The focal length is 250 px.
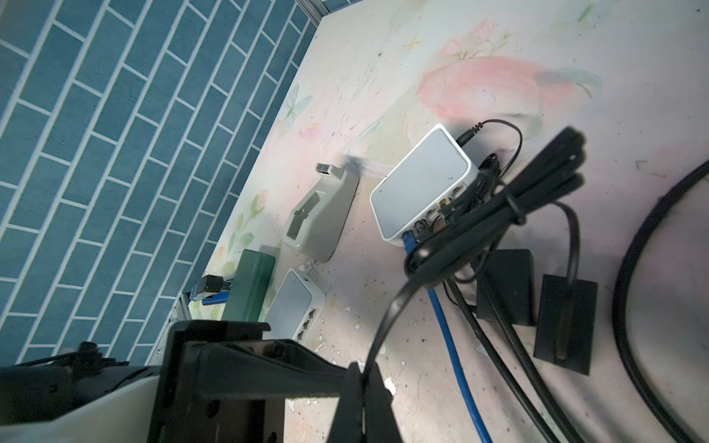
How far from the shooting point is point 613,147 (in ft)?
0.60

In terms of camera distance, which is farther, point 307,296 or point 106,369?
point 307,296

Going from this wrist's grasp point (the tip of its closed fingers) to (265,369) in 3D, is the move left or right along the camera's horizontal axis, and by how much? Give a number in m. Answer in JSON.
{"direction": "left", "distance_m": 0.042}

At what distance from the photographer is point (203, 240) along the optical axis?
0.62 m

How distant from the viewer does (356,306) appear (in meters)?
0.28

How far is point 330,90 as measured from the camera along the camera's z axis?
461 millimetres

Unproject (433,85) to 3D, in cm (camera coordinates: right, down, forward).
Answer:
(9.0, -16.9, 30.8)

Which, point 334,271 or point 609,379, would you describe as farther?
point 334,271

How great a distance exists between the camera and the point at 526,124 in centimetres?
22.5

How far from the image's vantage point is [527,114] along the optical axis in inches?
8.93

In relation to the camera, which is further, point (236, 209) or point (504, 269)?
point (236, 209)

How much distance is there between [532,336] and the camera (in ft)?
0.59

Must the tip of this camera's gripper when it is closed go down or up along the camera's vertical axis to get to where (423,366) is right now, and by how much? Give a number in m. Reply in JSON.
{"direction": "down", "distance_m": 0.060}

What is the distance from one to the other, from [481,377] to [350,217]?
213mm

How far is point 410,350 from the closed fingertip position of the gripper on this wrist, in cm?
15.3

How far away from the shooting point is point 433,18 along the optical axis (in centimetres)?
34.3

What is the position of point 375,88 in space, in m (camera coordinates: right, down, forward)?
(0.023, -0.205, 0.378)

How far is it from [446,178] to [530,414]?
164 mm

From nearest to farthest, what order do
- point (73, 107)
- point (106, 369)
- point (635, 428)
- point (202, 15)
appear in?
point (635, 428)
point (106, 369)
point (73, 107)
point (202, 15)

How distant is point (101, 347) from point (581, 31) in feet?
3.07

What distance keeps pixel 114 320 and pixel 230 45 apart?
24.63 inches

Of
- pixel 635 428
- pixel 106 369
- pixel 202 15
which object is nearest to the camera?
pixel 635 428

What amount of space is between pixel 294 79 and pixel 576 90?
0.55 metres

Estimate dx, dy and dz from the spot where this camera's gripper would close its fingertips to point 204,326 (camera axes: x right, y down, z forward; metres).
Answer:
(-0.085, -0.002, 0.043)

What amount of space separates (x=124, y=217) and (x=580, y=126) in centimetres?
73.2

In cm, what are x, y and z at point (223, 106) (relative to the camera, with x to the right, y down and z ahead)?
(-31.1, -26.5, 56.2)

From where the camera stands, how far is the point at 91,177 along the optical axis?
463 mm
